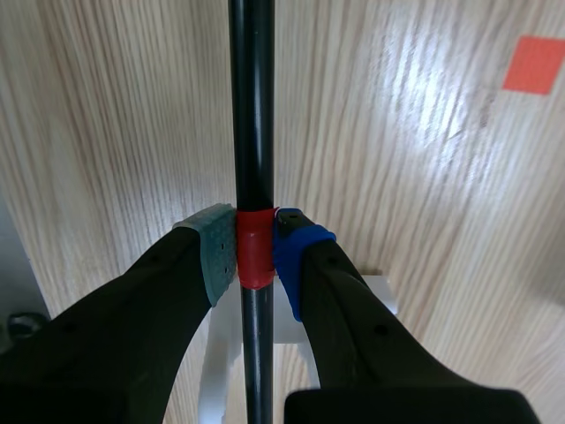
> Between the spot at (215, 162) and the spot at (359, 53), what's the distance in mm?
~68 millimetres
> Between the spot at (108, 99) and the spot at (309, 215), what's the distance in mm?
~91 millimetres
> Between the spot at (271, 64) and the spot at (266, 209), what's the distance in mm?
~41 millimetres
